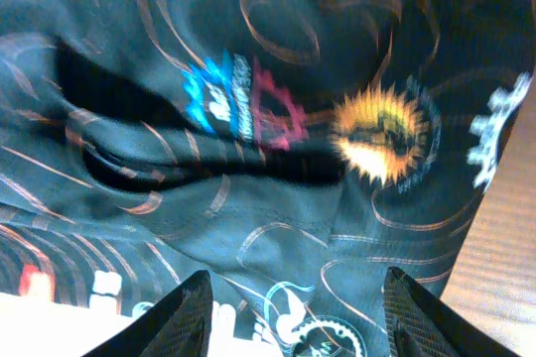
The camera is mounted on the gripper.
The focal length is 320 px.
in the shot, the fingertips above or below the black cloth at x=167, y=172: below
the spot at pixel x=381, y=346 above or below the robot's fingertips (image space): below
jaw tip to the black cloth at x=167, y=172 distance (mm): 79
